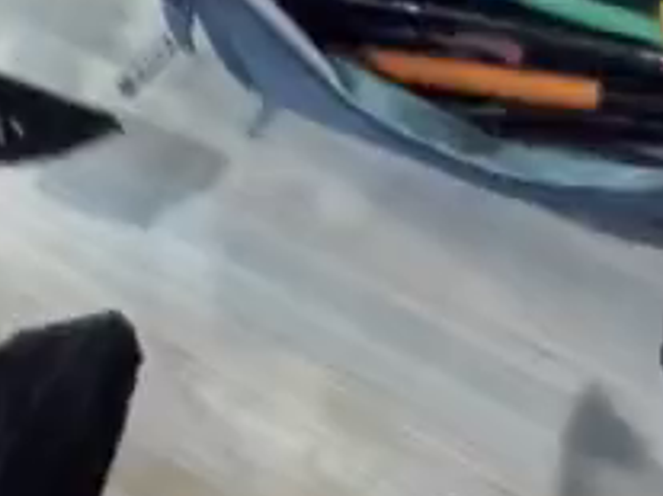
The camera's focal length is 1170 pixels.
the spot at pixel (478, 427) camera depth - 40.6 cm.
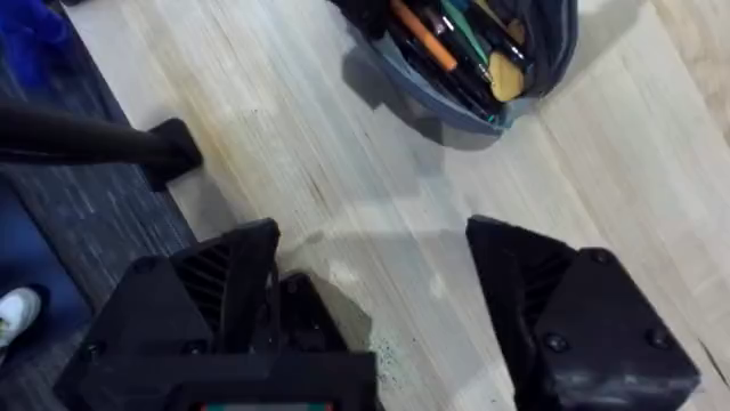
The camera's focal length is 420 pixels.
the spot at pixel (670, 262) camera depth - 37.0 cm.
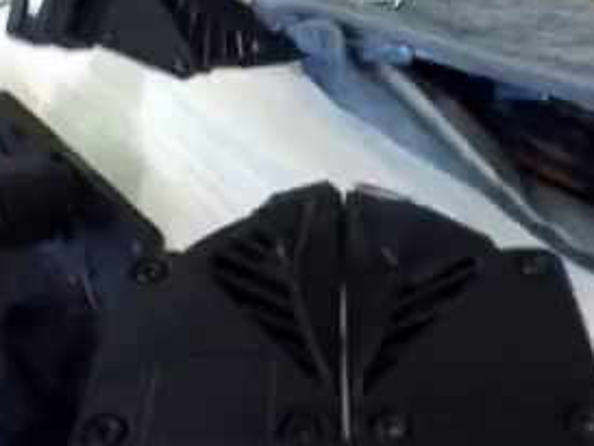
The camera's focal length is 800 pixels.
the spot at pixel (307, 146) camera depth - 43.0 cm.
